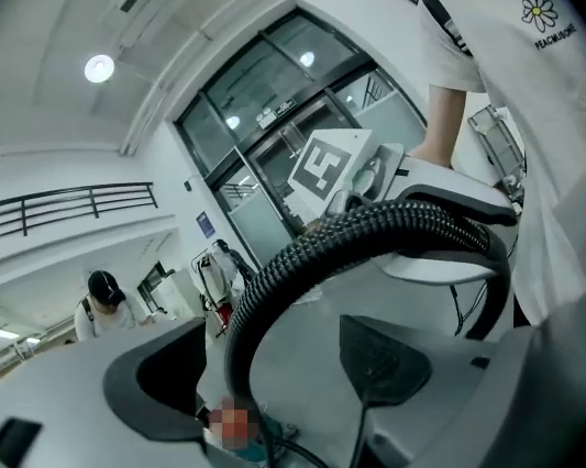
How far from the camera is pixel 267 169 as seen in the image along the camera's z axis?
2640 millimetres

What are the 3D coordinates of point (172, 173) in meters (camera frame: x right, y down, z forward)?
(-2.464, -1.286, 2.818)

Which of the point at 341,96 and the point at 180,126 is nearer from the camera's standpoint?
the point at 341,96

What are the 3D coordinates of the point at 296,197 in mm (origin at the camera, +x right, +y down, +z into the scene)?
(56, -589, 2632)

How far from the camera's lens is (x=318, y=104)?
217.0cm

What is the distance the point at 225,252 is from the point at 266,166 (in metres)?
1.576

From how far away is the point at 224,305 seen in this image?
9.067ft

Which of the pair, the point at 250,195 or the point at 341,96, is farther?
the point at 250,195

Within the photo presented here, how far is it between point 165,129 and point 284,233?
133.99 inches

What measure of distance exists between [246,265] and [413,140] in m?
3.243

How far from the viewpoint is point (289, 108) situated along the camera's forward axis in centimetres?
220.8

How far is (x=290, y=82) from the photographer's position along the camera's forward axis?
2244 millimetres

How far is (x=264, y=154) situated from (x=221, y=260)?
188.7 cm

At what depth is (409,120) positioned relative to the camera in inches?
76.42

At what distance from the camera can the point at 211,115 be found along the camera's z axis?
107.67 inches

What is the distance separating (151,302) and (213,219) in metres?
5.553

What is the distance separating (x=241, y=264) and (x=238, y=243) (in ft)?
1.704

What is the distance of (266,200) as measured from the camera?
2.824 metres

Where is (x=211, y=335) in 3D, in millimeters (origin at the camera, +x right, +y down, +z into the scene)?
(-1678, 2160, 2925)

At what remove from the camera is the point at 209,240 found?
9.545 feet
